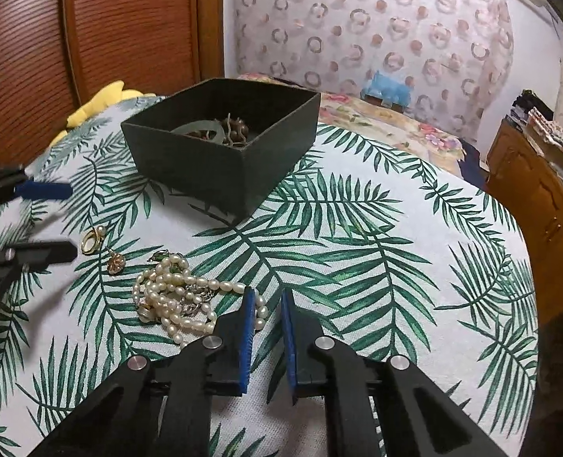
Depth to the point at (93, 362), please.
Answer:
0.092 metres.
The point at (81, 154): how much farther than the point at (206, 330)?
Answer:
0.122 metres.
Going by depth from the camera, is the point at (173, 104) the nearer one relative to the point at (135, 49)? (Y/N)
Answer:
Y.
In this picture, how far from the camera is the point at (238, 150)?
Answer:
0.124 metres.
